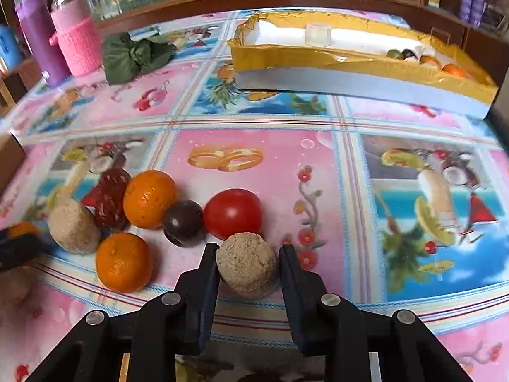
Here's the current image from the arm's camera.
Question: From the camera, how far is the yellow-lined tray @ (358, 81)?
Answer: 20.1 centimetres.

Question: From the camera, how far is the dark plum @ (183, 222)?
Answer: 12.7 centimetres.

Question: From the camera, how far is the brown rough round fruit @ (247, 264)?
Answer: 10.2 centimetres.

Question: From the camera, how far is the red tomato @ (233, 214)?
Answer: 12.3 centimetres.

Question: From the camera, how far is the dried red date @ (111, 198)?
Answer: 14.3 centimetres.

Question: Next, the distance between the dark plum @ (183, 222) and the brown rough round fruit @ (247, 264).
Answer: 4.3 centimetres.

